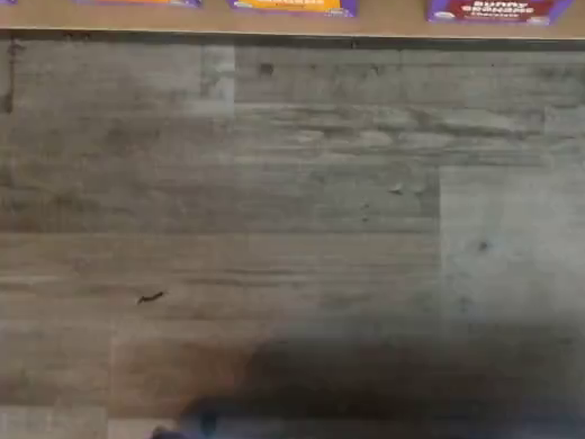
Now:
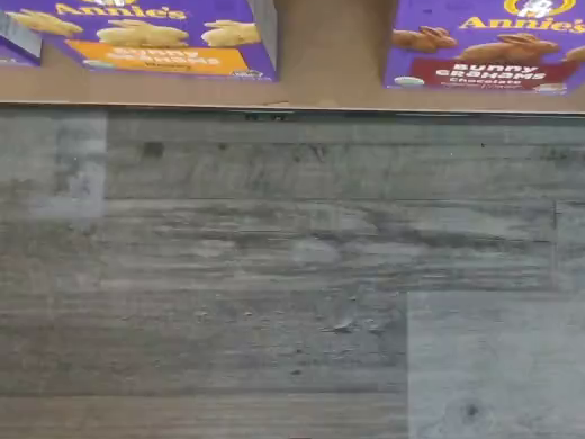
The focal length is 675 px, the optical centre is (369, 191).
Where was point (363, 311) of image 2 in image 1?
[410, 179]
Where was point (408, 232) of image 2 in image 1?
[441, 126]
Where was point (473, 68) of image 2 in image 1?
[486, 4]
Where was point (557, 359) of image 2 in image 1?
[542, 212]
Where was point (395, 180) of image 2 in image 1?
[432, 90]
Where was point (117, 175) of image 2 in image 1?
[242, 86]
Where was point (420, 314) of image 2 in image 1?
[448, 182]
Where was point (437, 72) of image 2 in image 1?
[463, 8]
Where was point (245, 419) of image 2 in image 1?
[331, 249]
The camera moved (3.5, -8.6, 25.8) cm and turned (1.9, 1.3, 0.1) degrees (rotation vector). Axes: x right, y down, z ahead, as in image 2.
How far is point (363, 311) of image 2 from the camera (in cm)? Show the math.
Match in image 1: (410, 179)
Lens distortion: small
Without the rotation = (410, 179) rotated by (-1.9, -1.3, -0.1) degrees = (395, 201)
Shift in y = 201 − 311 = -110 px
Pixels from centre = 201 − 191 = 10 px
Depth = (focal length × move down − pixels from centre × move ahead) / shift = (675 × (-8.6) − 10 × 25.8) / (-110) = (-5805 − 258) / (-110) = -6063 / (-110) = 55.1 cm
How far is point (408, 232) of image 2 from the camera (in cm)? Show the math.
Match in image 1: (441, 126)
Lens distortion: small
Without the rotation = (441, 126) rotated by (-1.9, -1.3, -0.1) degrees = (425, 149)
Shift in y = 149 − 232 = -83 px
Pixels from centre = 149 − 191 = -42 px
Depth = (focal length × move down − pixels from centre × move ahead) / shift = (675 × (-8.6) − (-42) × 25.8) / (-83) = (-5805 − (-1083.6)) / (-83) = -4721.4 / (-83) = 56.9 cm
